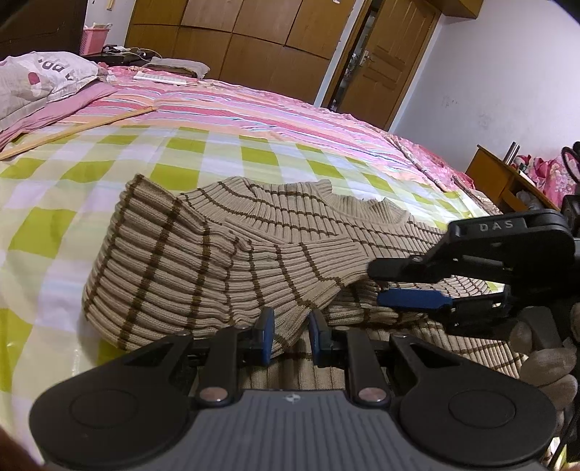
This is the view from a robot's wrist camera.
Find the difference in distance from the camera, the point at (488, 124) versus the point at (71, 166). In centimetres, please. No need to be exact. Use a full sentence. The camera's distance to the point at (488, 124) is greater than its distance to the point at (71, 166) by 148 centimeters.
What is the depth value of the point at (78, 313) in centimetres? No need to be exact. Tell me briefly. The scene depth at the point at (78, 313) is 13 centimeters.
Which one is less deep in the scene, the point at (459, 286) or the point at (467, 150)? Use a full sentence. Of the point at (467, 150) and the point at (459, 286), the one nearer the lens is the point at (459, 286).
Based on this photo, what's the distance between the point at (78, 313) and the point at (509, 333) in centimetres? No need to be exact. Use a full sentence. As the crow flies, the point at (78, 313) to the point at (509, 333) is 32 centimeters.
